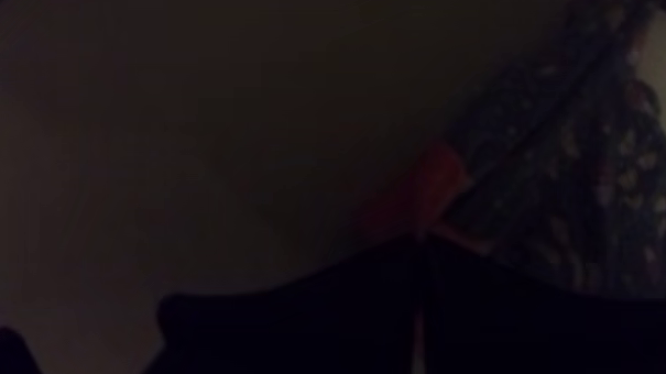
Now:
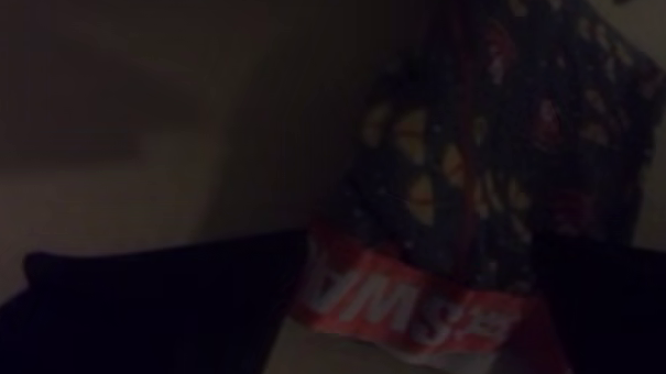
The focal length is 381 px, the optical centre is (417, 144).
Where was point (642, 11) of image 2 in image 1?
out of view
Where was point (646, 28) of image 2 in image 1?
out of view
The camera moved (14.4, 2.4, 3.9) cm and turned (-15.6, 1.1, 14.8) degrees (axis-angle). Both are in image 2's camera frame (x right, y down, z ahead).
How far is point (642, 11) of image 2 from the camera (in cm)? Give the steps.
In image 1: out of view, so can't triangulate
Depth ≈ 31.1 cm
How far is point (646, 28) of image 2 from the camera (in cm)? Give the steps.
In image 1: out of view, so can't triangulate
Depth ≈ 31.1 cm
